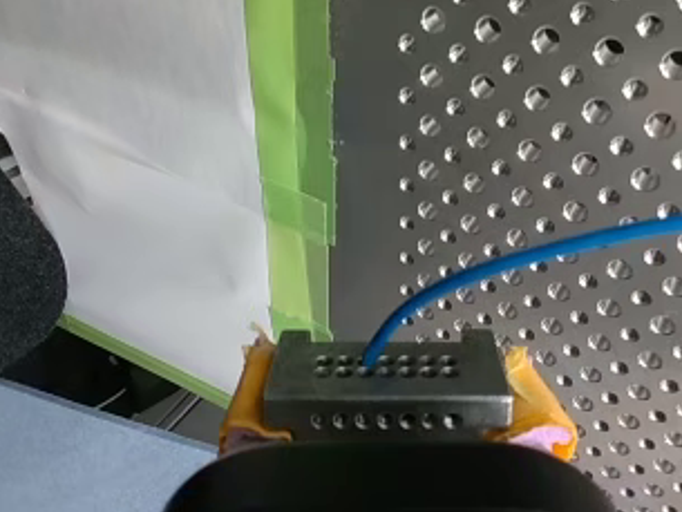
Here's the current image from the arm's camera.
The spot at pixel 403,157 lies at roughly 27.6cm from the camera.
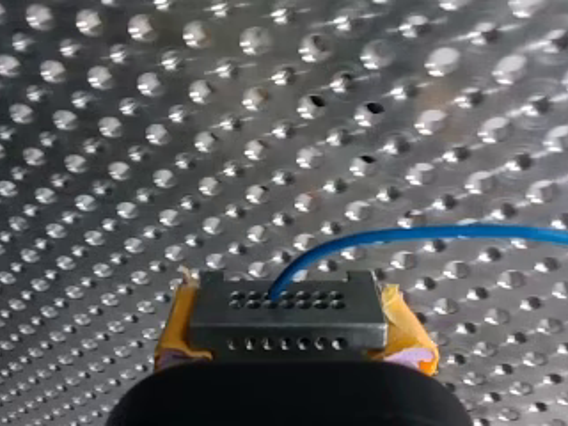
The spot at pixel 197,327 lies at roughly 11.0cm from the camera.
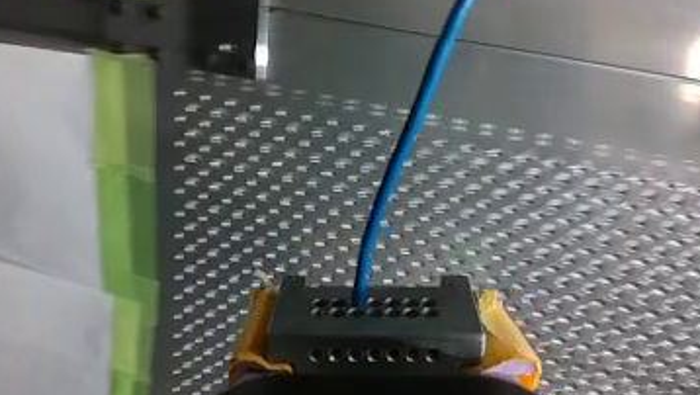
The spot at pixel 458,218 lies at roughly 44.7cm from the camera.
